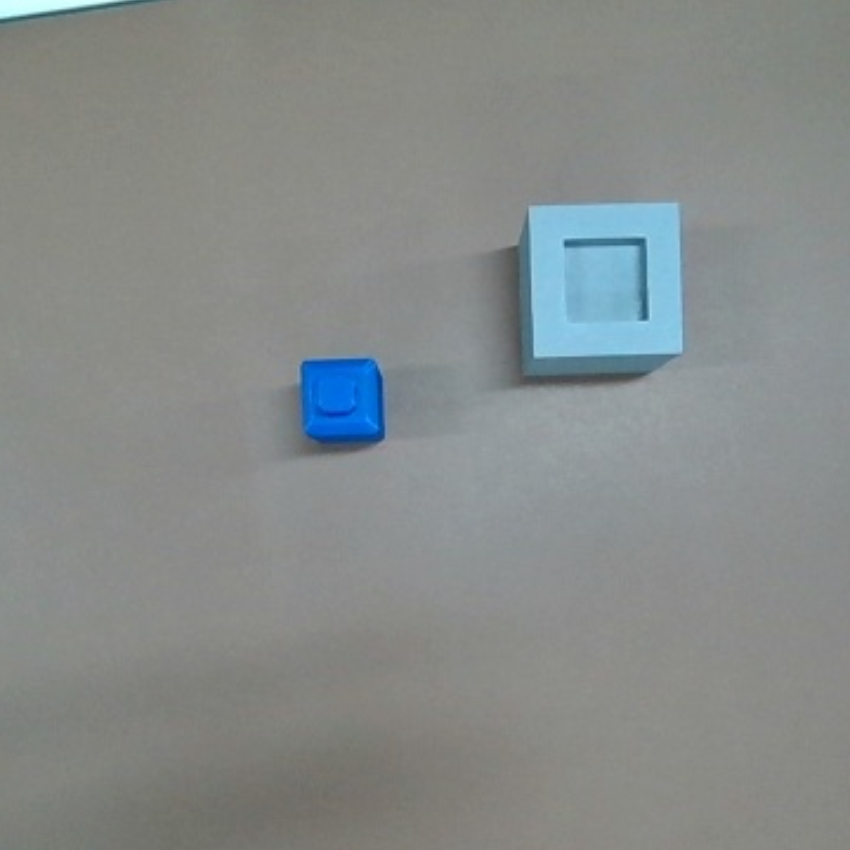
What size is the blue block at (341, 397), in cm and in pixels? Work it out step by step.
Actual size ≈ 5.0 cm
Opposite edges: (340, 360), (344, 443)
Size in the image = √((344 − 340)² + (443 − 360)²) = 83 px
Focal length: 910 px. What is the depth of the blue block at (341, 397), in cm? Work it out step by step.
Depth = focal length × actual size / size in the image = 910 × 5.0 / 83 = 54.8 cm
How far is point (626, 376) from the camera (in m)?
0.62
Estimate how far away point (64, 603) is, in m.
0.62
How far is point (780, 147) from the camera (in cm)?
62.1
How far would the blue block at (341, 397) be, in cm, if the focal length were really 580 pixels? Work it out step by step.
Depth = focal length × actual size / size in the image = 580 × 5.0 / 83 = 34.9 cm
